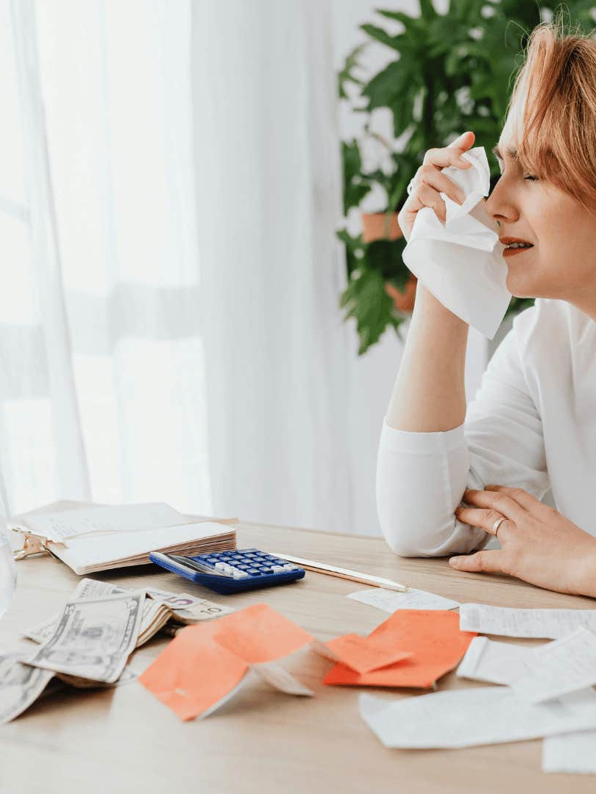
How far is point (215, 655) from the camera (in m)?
0.892
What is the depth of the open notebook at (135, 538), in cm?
128.0
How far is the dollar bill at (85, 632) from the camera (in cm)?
94.0
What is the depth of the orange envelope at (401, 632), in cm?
93.5
